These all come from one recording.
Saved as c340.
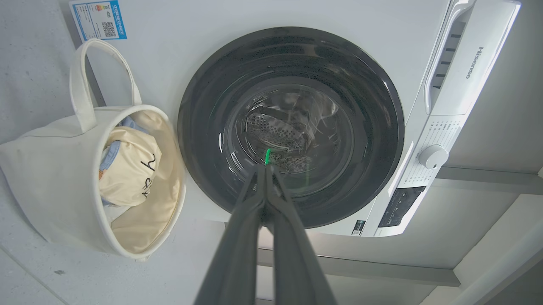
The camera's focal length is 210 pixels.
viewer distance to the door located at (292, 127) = 51.3 cm
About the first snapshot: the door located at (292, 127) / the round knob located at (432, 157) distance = 32.5 cm
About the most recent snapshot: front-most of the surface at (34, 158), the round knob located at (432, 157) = the surface at (34, 158)
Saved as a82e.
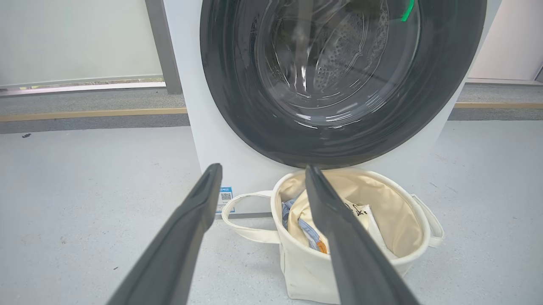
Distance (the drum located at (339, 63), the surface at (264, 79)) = 16.4 cm
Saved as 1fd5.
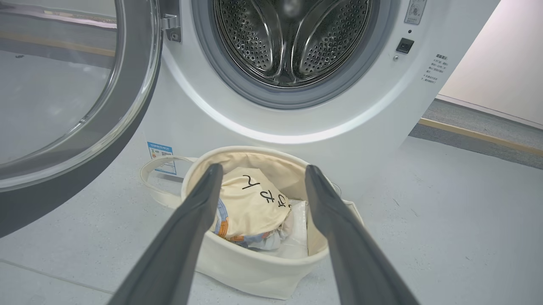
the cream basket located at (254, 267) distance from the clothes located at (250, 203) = 10.8 cm
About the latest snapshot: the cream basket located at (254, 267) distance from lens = 32.2 cm
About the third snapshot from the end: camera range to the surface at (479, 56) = 36.7 cm
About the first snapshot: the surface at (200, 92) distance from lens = 41.1 cm
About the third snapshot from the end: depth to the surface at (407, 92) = 39.5 cm
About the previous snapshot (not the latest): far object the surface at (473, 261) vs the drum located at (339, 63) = the surface at (473, 261)
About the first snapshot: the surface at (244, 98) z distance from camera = 45.7 cm
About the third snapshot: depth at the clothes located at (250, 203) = 39.3 cm
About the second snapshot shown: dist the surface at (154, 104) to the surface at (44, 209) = 68.5 cm
